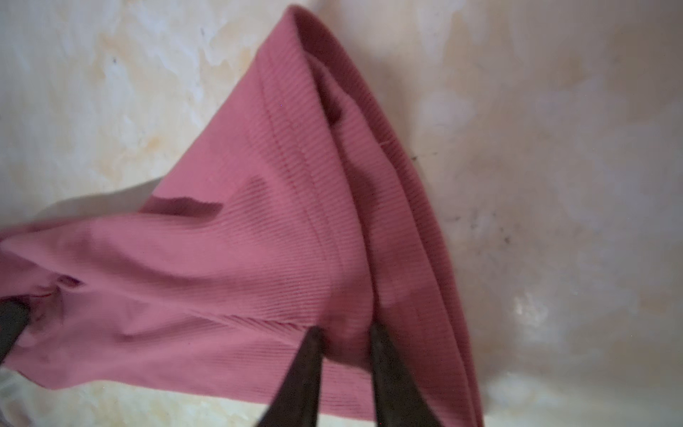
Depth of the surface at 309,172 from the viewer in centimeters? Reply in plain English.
8.0 centimeters from the camera.
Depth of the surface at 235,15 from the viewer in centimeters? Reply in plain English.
10.2 centimeters from the camera.
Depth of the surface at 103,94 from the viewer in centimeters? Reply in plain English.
14.7 centimeters from the camera.
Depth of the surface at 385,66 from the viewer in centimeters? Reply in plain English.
8.4 centimeters from the camera.
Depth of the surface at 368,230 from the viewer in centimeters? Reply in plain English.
8.4 centimeters from the camera.
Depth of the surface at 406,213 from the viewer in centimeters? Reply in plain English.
8.0 centimeters from the camera.
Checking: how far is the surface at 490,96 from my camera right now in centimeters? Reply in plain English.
About 7.5 centimeters.
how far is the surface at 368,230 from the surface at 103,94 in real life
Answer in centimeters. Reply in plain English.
Roughly 18.5 centimeters.
